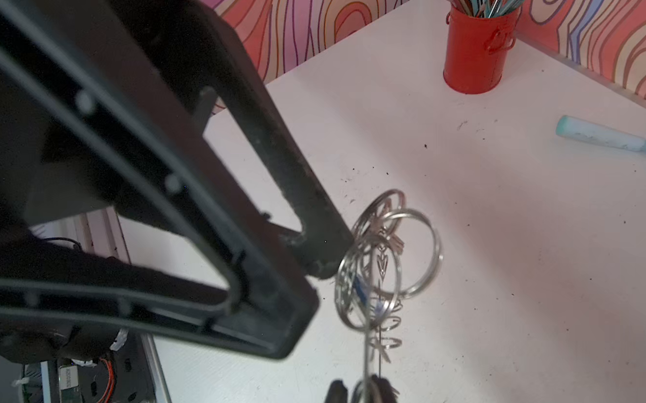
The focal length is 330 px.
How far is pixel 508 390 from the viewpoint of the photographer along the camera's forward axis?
11.76 inches

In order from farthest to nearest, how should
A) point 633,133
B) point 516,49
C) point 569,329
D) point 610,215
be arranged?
point 516,49 > point 633,133 > point 610,215 > point 569,329

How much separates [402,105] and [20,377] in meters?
0.608

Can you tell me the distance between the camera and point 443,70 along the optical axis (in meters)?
0.533

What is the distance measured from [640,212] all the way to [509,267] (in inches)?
6.83

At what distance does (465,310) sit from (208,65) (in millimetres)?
347

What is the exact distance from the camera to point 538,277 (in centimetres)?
34.5

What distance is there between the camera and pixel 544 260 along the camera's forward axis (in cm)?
35.3

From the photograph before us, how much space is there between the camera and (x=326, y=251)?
0.312ft

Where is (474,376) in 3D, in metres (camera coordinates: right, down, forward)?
(0.153, 0.165, 0.311)

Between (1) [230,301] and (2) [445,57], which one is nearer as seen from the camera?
(1) [230,301]

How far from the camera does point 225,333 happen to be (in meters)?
0.063

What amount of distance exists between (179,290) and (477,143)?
476 millimetres

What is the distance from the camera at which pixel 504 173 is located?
1.383ft

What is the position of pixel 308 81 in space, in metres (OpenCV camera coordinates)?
(-0.023, -0.203, 0.603)

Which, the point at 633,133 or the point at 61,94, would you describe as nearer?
the point at 61,94

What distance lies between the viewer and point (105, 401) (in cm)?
36.7

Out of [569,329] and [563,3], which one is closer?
[569,329]

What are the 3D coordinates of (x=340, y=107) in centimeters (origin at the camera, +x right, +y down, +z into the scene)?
(3.1, -14.7, 55.2)

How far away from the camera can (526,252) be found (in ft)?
1.187

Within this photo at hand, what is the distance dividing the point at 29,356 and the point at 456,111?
22.52 inches

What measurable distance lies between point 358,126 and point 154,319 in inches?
19.07

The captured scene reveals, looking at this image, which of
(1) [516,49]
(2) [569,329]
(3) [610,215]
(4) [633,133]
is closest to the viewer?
(2) [569,329]
